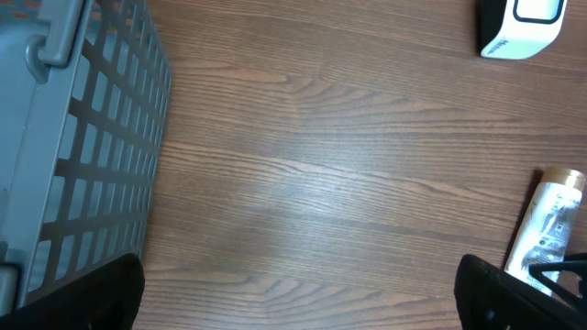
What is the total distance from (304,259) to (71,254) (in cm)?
27.6

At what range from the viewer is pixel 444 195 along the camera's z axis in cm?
43.7

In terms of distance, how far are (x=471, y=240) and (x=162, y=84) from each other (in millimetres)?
473

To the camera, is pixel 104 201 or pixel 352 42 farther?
pixel 352 42

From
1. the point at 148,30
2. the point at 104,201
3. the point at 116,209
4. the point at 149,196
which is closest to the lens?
the point at 104,201

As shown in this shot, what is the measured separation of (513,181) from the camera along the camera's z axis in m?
0.451

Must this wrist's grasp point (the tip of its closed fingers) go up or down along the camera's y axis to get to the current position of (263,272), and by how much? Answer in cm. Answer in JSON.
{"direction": "down", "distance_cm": 11.1}

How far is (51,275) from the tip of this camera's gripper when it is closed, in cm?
16.6

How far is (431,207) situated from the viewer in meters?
0.433

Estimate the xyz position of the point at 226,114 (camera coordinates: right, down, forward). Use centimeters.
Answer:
(-9.8, -7.3, 42.2)

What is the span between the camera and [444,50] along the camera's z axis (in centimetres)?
46.7

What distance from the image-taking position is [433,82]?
1.503ft

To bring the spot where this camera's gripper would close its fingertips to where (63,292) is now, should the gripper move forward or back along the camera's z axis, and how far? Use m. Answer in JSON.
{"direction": "back", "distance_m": 0.027}

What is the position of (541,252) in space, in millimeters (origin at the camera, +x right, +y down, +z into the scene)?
(339, 120, 406)

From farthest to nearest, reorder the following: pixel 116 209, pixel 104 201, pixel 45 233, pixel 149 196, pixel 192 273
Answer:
1. pixel 192 273
2. pixel 149 196
3. pixel 116 209
4. pixel 104 201
5. pixel 45 233

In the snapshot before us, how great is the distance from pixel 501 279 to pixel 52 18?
0.755 ft

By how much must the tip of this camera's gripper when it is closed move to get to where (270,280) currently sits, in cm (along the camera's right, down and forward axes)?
(-3.3, 12.0, 30.5)

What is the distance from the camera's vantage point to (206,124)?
1.371ft

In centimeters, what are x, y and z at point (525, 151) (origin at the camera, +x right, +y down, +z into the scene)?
(35.7, -2.2, 45.9)

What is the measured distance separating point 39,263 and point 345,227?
0.333m

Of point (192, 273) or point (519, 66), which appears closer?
point (192, 273)

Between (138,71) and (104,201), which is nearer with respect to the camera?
(104,201)

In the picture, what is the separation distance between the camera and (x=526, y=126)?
1.523ft

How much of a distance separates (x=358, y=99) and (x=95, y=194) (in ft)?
1.152

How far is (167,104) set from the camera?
0.395 metres

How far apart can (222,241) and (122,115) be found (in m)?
0.217

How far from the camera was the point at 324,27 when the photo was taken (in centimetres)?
45.3
